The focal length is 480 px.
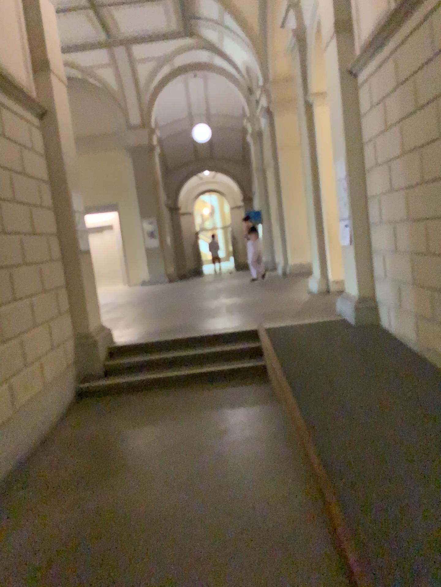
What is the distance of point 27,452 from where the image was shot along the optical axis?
371cm

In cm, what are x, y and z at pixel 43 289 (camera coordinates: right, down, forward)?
(-172, -3, 463)

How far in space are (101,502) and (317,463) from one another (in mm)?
1316

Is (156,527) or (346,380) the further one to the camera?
(346,380)

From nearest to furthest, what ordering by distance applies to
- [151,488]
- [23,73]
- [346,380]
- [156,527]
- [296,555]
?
[296,555] → [156,527] → [151,488] → [346,380] → [23,73]

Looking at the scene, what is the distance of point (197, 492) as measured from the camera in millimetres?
2865

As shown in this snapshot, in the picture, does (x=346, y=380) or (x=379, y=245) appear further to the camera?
(x=379, y=245)

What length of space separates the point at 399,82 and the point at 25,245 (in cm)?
347

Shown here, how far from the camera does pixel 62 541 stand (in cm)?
255

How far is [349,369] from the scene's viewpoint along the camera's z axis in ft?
13.6

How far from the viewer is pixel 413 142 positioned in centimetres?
383

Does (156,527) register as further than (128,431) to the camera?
No

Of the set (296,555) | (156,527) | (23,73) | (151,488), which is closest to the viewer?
(296,555)

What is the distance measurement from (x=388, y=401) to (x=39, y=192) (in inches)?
145

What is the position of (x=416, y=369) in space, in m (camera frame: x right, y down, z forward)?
(1.59, 0.64, 3.94)

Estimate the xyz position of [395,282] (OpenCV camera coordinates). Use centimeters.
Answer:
(167, -9, 461)

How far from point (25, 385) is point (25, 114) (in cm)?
247

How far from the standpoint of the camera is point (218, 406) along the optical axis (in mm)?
4344

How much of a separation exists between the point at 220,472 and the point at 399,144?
9.92ft

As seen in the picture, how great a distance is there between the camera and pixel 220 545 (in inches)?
92.4

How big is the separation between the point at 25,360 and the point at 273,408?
2.12 metres

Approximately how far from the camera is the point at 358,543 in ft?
7.06

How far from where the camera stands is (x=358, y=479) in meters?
2.60
